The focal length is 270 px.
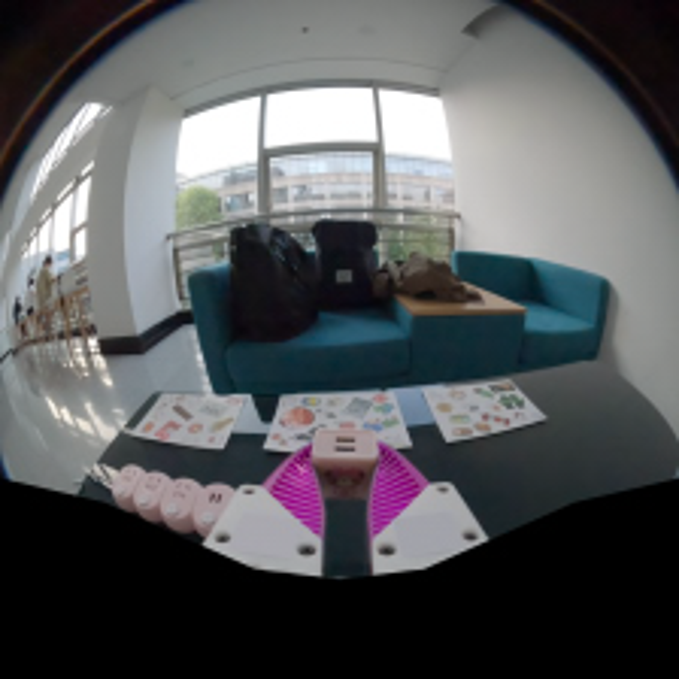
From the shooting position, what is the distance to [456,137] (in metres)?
1.991

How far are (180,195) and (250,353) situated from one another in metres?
2.917

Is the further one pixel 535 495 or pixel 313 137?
pixel 313 137

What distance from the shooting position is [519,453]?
28.7 centimetres

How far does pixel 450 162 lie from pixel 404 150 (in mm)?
549

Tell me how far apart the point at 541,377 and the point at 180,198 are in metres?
3.569

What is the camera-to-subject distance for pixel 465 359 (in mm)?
826

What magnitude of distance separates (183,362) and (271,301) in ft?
4.725

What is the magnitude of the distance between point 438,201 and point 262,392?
2.723 metres

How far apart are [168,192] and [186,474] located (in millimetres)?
3194

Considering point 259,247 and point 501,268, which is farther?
point 501,268

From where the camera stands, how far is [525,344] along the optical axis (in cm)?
81.8

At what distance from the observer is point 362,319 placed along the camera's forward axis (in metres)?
1.007

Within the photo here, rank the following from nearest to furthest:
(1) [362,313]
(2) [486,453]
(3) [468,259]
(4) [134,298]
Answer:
(2) [486,453] < (1) [362,313] < (3) [468,259] < (4) [134,298]

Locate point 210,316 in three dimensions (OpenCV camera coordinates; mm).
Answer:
(-410, -70, 769)

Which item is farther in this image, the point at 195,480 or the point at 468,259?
the point at 468,259

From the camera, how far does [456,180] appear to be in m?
2.306

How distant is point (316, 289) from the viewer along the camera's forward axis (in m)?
1.082

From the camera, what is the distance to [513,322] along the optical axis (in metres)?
0.788

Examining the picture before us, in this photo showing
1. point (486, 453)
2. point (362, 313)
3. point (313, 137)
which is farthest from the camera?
point (313, 137)

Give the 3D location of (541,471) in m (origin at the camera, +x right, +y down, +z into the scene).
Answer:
(0.274, 0.181, 0.242)

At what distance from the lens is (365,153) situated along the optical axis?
7.819 ft

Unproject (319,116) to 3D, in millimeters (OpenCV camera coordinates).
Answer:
(-232, -2519, 2189)
